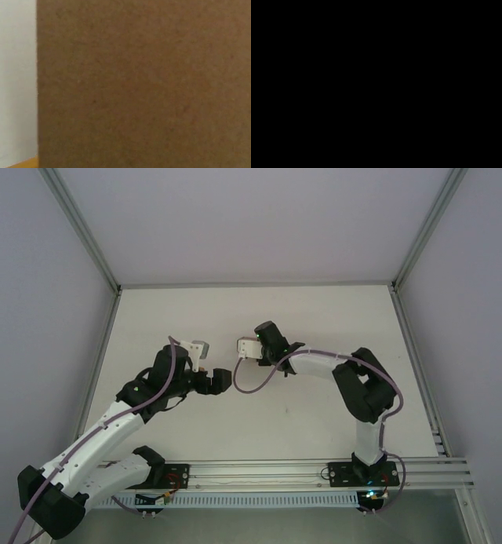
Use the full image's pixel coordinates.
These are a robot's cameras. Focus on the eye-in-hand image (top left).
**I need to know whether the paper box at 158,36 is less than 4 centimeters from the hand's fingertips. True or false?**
false

